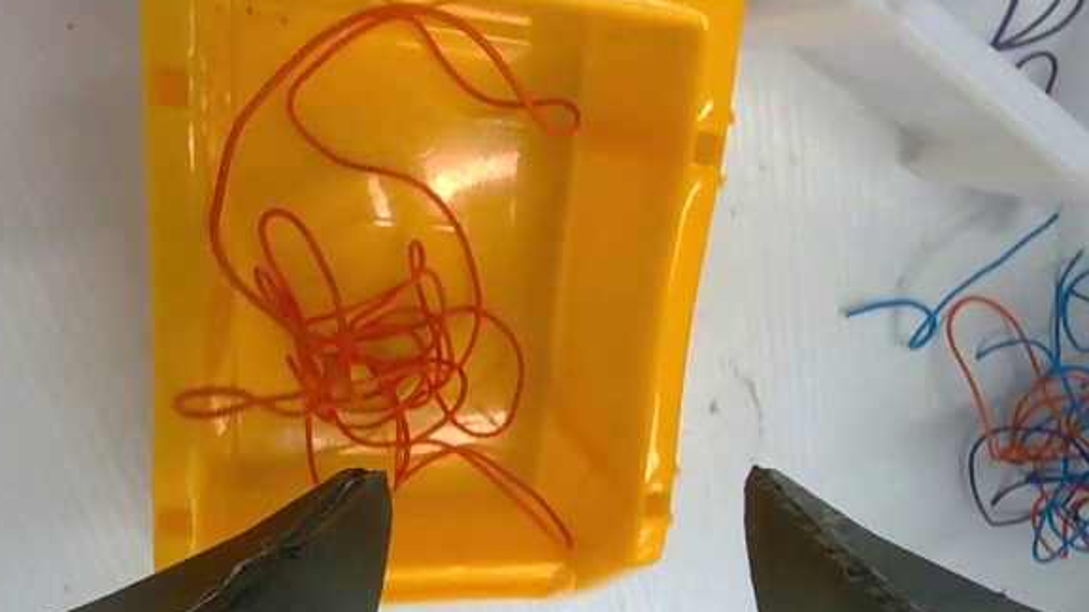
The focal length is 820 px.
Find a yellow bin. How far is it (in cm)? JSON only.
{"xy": [436, 99], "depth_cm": 23.3}
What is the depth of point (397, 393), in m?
0.26
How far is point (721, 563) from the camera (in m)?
0.32
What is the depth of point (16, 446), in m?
0.23
